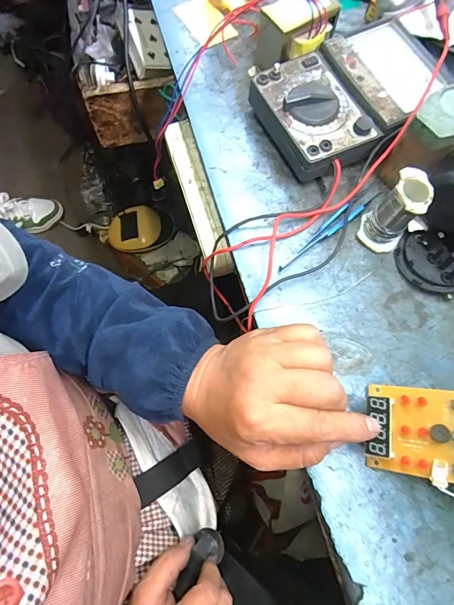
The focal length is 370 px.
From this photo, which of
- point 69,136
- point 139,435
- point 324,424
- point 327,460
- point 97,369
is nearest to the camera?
point 324,424

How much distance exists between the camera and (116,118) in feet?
1.751

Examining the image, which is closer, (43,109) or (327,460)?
(327,460)

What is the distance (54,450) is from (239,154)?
0.982 ft

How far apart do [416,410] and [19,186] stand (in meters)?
1.499

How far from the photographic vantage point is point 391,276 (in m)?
0.330

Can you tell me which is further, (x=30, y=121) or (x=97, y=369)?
(x=30, y=121)

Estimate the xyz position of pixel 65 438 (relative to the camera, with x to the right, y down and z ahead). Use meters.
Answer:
(-0.115, 0.097, 0.265)

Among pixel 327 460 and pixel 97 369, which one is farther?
pixel 97 369

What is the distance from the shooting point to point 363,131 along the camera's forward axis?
0.329 metres

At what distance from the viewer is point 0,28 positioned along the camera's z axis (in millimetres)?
1430

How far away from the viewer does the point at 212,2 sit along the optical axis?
0.434m

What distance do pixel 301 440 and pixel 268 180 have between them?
23.6 centimetres

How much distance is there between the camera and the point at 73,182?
1311mm

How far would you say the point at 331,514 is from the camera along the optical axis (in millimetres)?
270

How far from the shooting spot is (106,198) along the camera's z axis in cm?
118.8

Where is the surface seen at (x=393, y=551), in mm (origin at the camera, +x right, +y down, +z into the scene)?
(117, 174, 263)

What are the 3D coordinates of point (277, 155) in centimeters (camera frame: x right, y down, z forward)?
(5.0, -14.4, 36.6)

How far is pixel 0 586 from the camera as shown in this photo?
0.655 feet

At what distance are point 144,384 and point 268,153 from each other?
0.248 meters

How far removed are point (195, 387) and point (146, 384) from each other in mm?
39

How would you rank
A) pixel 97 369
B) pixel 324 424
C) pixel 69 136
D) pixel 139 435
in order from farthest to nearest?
pixel 69 136
pixel 139 435
pixel 97 369
pixel 324 424

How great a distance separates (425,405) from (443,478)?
0.156 feet
